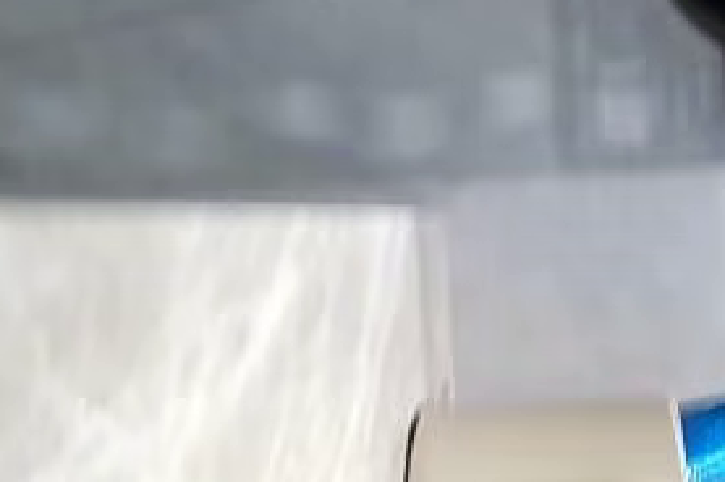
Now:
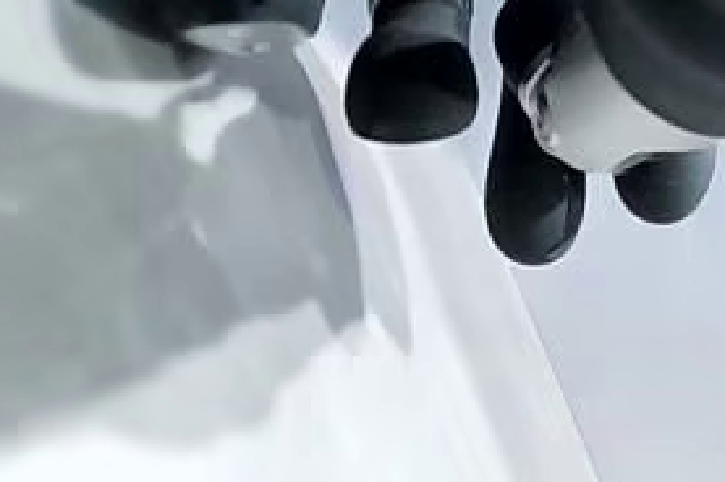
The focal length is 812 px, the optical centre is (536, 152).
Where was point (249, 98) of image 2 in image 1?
[414, 219]
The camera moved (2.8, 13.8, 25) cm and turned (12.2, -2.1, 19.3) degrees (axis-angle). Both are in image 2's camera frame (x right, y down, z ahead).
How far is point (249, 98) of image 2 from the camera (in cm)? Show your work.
Match in image 1: (414, 219)
Lens distortion: small
With the camera's turn undone = (414, 219) rotated by (-12.2, 2.1, -19.3) degrees = (499, 429)
Parallax in y = 429 - 98 = 331 px
Pixels from centre = 429 - 152 = 277 px
Depth = (focal length × move down - pixels from centre × move ahead) / parallax = (812 × 13.8 - 277 × 25) / 331 = (11205.6 - 6925) / 331 = 4280.6 / 331 = 12.9 cm
